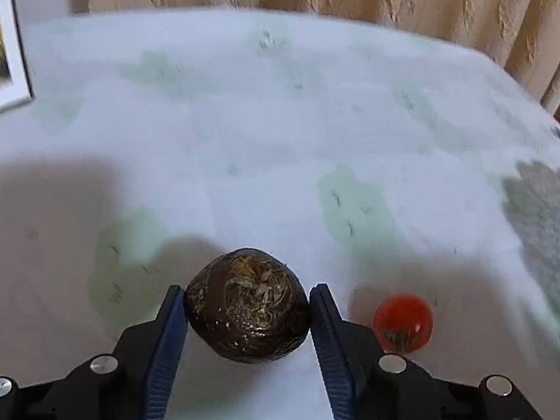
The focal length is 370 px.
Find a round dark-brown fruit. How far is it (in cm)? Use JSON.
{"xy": [246, 303], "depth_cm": 10.5}
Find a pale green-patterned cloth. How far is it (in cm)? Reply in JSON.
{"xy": [382, 161], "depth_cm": 23.2}
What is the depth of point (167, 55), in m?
0.29
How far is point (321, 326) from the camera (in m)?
0.10
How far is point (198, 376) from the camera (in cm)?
13.1
